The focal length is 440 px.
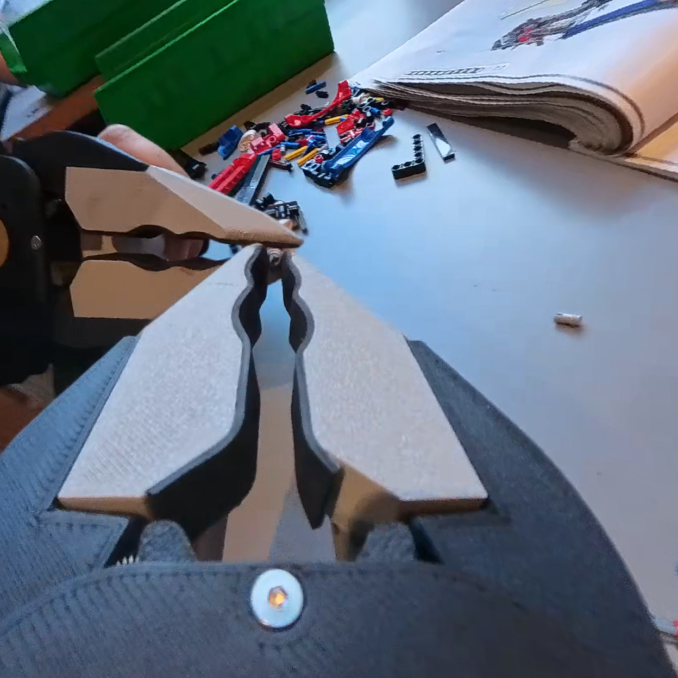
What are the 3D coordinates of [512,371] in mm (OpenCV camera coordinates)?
(75, 12, 213)

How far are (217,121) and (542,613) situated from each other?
1.815ft

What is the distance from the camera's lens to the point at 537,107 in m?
0.277

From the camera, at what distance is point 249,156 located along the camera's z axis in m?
0.401

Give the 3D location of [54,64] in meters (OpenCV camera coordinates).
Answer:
(-0.412, -0.397, 0.539)

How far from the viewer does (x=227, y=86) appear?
18.37 inches

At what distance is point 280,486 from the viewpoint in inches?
8.44

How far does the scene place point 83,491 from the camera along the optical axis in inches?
2.46

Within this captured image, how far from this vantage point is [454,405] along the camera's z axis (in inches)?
3.39

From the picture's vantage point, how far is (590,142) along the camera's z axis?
0.266 m

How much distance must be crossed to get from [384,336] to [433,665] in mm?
61

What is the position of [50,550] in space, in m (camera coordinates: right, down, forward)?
(-0.039, 0.028, 0.056)

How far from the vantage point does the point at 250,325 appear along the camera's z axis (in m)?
0.115

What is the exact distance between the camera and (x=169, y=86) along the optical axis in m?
0.434

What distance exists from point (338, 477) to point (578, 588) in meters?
0.032
